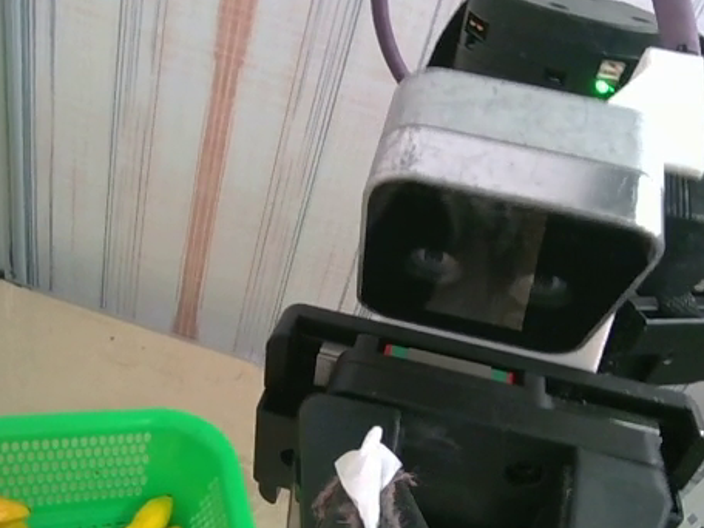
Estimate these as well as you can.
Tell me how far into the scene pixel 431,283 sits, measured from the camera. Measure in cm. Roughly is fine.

It's about 10cm away.

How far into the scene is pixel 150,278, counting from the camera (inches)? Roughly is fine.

About 31in from the camera.

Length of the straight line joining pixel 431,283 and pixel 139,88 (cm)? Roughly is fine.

Estimated: 66cm.

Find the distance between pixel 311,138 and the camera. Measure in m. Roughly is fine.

That's 0.68m.

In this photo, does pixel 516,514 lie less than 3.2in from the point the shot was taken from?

no

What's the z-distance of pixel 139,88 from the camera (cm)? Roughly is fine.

It's about 68cm away.

